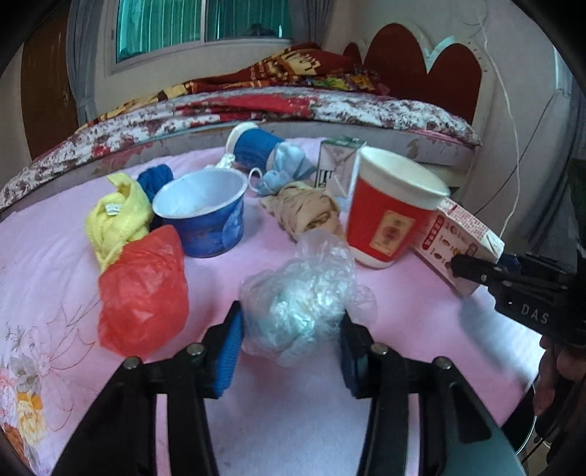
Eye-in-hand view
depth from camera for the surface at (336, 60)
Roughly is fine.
Looks like 94 cm.
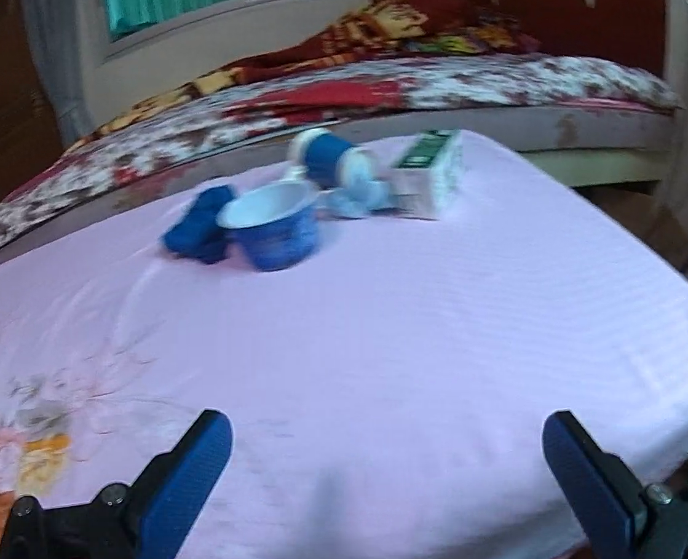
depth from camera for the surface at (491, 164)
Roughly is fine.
Looks like 43 cm.
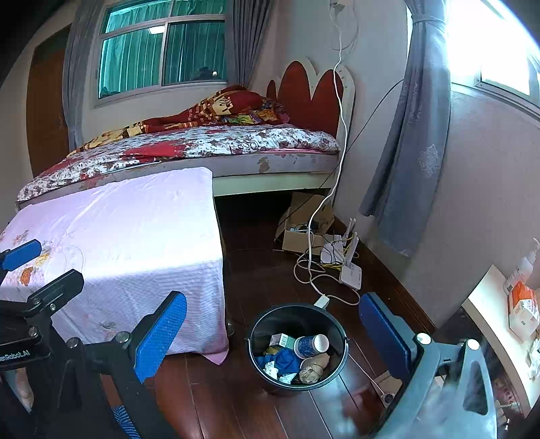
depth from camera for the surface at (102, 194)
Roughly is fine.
Looks like 57 cm.
